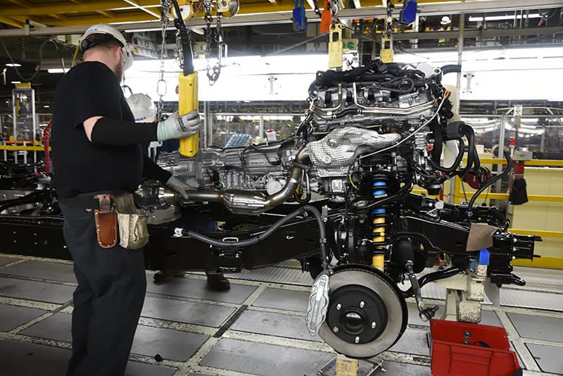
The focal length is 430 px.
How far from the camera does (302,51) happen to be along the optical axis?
7480 mm

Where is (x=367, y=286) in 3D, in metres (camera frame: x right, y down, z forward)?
(0.42, 0.48, 2.12)

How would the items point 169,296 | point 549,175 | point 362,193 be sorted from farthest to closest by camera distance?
point 549,175, point 169,296, point 362,193

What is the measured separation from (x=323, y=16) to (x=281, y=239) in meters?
1.51

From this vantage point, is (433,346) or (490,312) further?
(490,312)

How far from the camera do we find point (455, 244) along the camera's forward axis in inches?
101

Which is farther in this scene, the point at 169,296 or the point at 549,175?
the point at 549,175

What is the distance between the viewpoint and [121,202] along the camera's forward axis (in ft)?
7.13

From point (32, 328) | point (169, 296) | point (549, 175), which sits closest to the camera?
point (32, 328)

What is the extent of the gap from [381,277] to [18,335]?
8.71 feet

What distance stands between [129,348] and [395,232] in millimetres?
1608

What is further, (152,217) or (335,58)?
(152,217)

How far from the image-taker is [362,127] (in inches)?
95.7

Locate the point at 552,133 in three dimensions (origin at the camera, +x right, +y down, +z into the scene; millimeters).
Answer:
(4818, -969, 7645)

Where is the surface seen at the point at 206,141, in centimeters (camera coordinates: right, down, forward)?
(-137, -85, 789)

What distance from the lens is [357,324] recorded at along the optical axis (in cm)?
212

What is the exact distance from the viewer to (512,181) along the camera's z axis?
15.3 feet

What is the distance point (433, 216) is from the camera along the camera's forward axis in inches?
110

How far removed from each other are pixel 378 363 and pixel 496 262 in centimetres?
96

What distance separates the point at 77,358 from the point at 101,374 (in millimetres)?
336

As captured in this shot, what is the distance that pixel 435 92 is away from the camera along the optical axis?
2430mm

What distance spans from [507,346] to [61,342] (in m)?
2.94

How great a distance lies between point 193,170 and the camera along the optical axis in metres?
3.46
